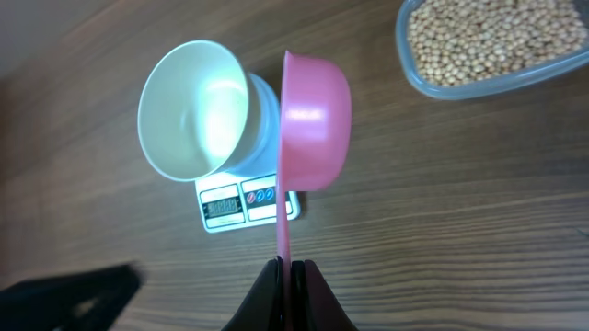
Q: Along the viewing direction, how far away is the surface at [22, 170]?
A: 689 millimeters
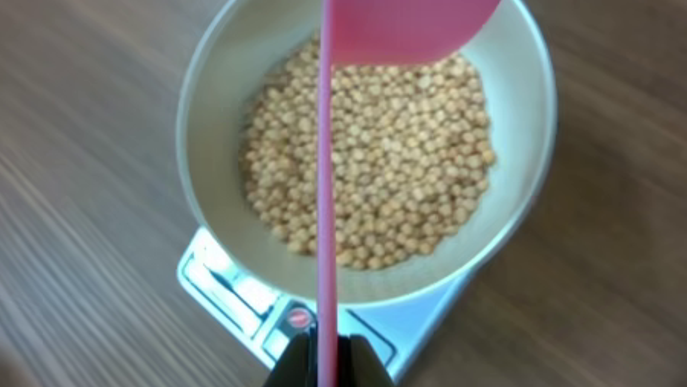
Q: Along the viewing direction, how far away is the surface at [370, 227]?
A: 251 millimeters
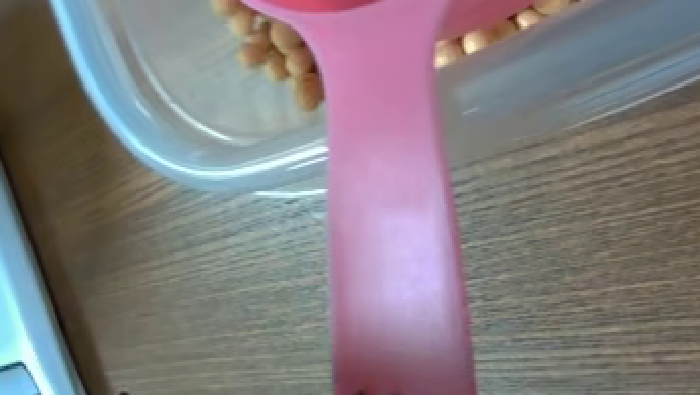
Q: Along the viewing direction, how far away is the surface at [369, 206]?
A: 82 millimeters
